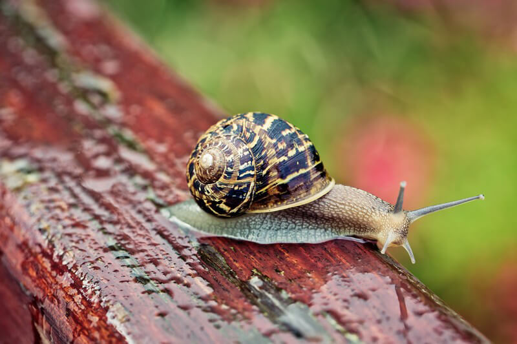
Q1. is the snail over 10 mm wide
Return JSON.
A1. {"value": true}

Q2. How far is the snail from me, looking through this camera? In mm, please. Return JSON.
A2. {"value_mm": 176}

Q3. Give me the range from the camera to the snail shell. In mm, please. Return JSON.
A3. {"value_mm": 176}

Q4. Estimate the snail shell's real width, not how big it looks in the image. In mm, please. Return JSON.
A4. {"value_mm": 29}

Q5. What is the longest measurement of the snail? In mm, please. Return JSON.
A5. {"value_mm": 63}

